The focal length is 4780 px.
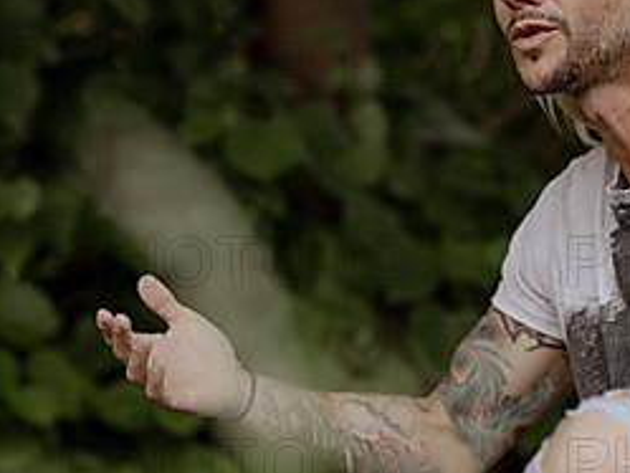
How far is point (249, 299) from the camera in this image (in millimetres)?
7633

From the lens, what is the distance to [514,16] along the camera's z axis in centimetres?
513

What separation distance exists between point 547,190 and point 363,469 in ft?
1.32

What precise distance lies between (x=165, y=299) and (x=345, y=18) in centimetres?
438

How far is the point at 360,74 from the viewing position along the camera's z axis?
8.92 meters

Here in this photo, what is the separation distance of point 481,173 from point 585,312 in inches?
141

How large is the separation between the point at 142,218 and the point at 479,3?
2.40 metres

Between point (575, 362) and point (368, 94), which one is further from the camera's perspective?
point (368, 94)

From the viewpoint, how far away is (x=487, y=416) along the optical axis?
5.42 metres

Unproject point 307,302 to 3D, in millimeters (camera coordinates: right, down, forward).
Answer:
(-13, 114, 8257)

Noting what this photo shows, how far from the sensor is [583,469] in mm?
3968

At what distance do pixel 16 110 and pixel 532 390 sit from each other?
2.81 m

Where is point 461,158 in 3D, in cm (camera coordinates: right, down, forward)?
(27, -15, 883)

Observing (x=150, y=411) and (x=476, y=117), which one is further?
(x=476, y=117)

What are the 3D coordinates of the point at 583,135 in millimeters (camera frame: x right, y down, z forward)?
(300, -113, 5342)

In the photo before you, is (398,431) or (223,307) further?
(223,307)

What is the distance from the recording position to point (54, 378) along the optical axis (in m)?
7.97

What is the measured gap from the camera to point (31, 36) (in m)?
8.31

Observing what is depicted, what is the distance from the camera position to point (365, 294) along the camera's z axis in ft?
27.6

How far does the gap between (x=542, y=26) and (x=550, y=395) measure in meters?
0.57

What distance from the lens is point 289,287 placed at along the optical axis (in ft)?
27.8

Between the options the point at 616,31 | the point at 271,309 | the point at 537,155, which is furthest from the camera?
the point at 537,155

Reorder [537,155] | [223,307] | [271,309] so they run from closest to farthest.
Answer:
[223,307] → [271,309] → [537,155]
